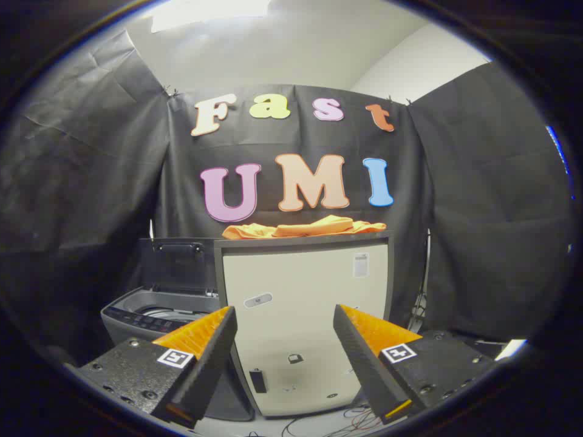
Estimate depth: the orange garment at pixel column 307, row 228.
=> about 38.2 centimeters
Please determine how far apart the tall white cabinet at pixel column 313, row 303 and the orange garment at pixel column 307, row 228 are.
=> about 17.1 centimeters
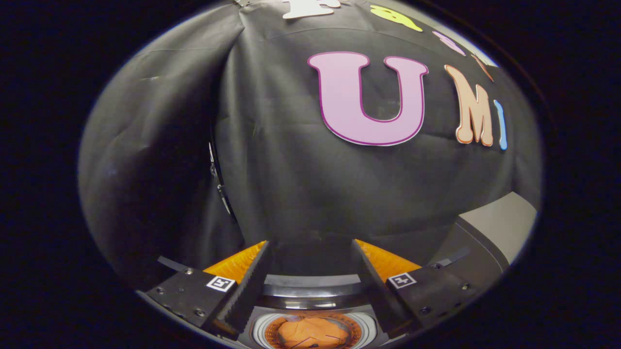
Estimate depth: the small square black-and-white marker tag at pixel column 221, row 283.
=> about 5.9 centimeters
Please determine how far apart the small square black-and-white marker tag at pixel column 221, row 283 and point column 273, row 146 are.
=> about 29.0 centimeters
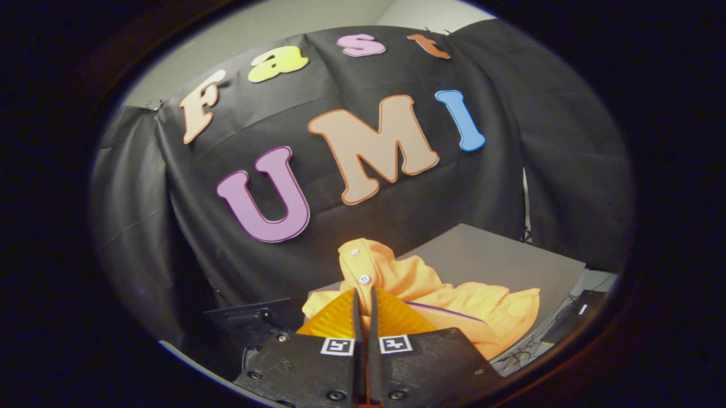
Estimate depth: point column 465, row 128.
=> about 55.0 centimeters
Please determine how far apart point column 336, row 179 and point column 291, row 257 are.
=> about 32.0 centimeters
